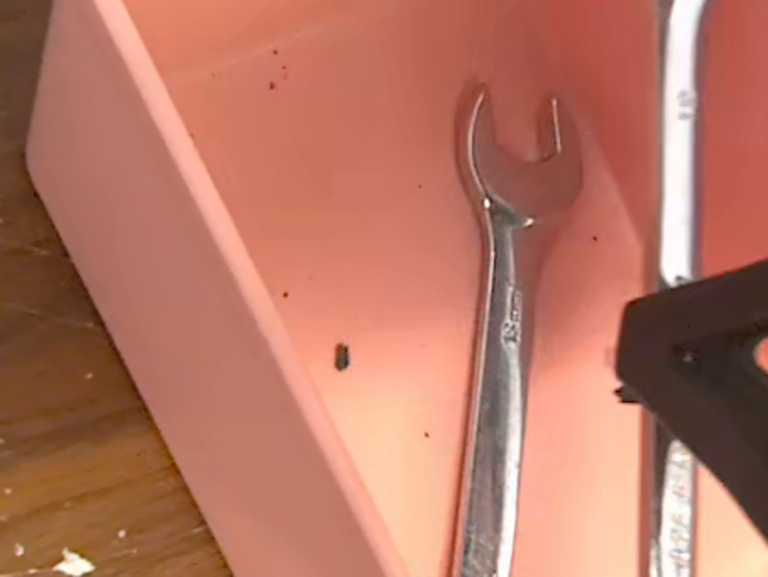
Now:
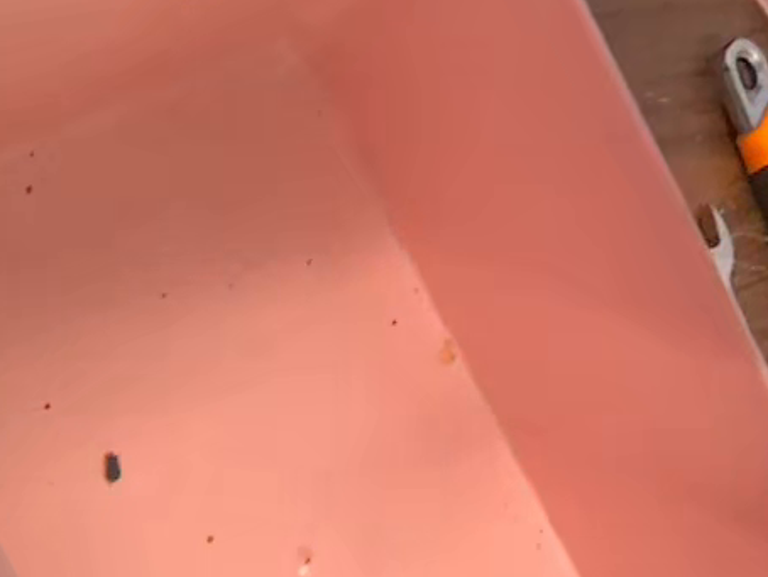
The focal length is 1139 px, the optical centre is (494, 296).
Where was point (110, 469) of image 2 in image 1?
[340, 359]
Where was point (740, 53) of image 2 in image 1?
out of view
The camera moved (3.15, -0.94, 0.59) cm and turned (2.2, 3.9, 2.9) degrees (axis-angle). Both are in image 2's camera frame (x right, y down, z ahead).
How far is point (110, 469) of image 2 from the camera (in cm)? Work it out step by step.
Same point in image 1: (340, 359)
Lens distortion: small, but non-square pixels can throw off triangulation
Depth ≈ 24.4 cm
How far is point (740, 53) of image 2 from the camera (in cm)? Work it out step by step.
Same point in image 1: out of view, so can't triangulate
Depth ≈ 40.7 cm
